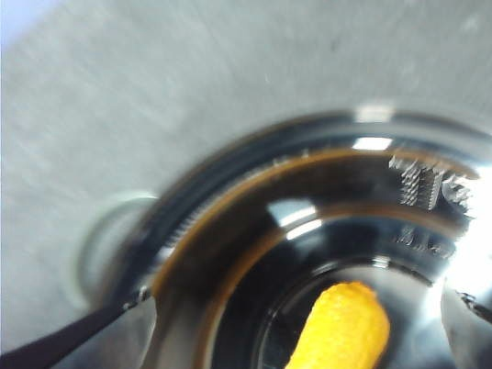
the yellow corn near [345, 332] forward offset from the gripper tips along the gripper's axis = 5.2 cm.
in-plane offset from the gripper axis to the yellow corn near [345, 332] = Right: 2.2 cm, down: 5.2 cm.
